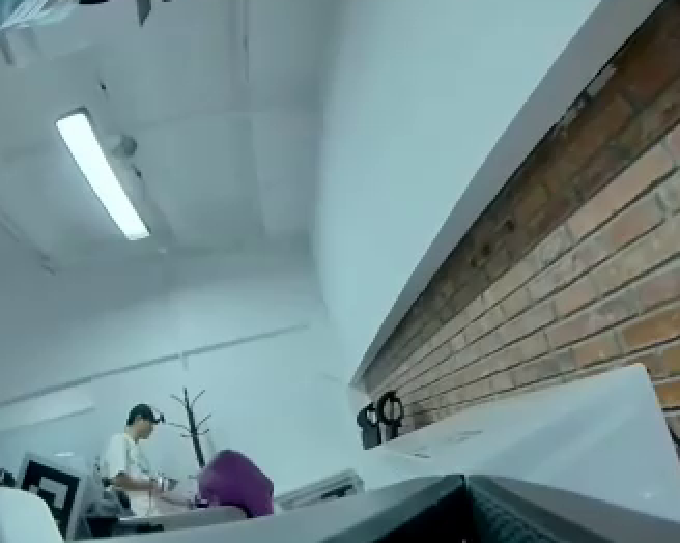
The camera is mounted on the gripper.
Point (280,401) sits 280 centimeters from the camera.
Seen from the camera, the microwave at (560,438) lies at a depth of 18 centimeters.
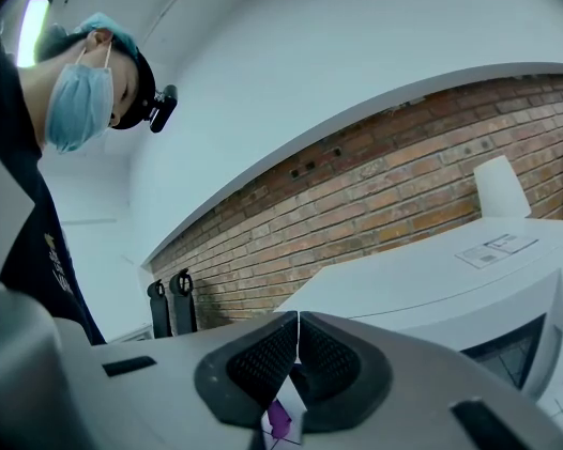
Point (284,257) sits 72 centimeters from the camera.
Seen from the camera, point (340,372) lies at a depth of 6 centimeters.
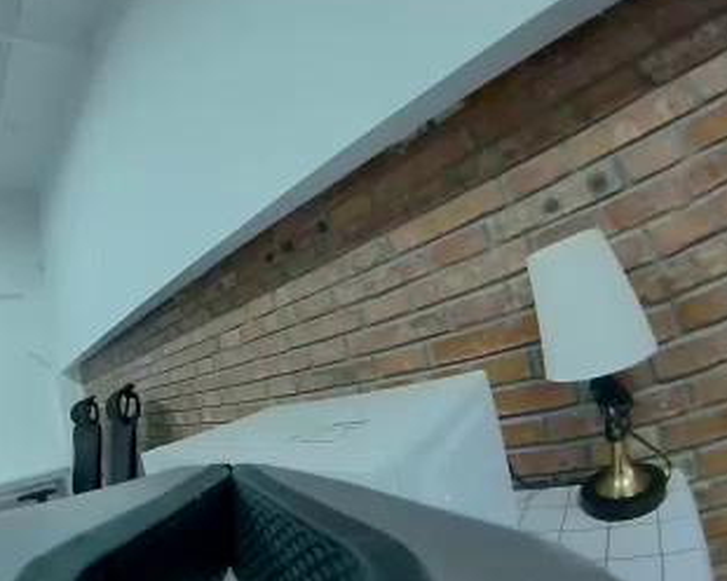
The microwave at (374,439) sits 31 centimeters from the camera.
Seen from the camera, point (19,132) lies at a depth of 149 centimeters.
